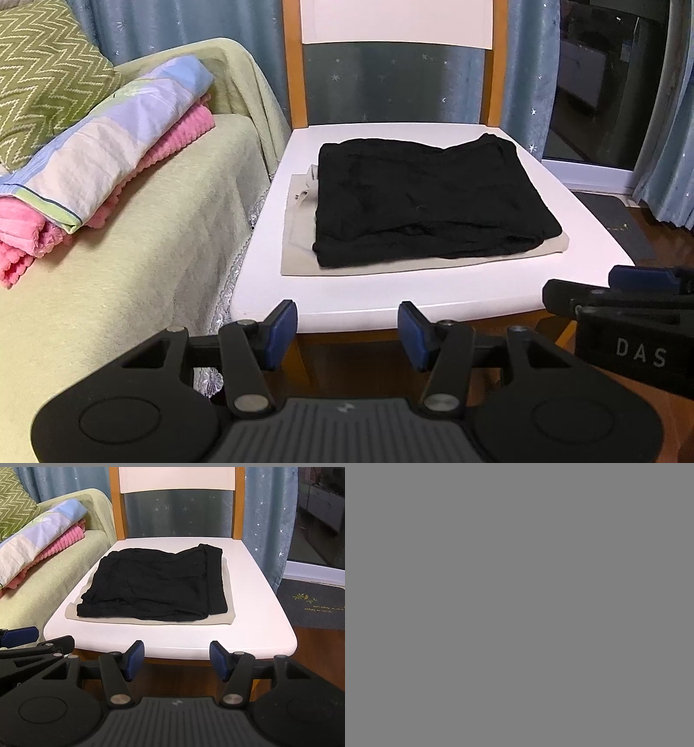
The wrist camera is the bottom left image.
How far away does the folded beige garment located at 229,611 sit from the point where this was shot (centimetres)? Just the number.
25.5
Which is the more faraway one, the dark doormat located at 317,606 or the folded black garment located at 155,586?
dark doormat
How far does the camera sit from the white chair seat located at 181,637 (centimetres)? Just the number.
24.6
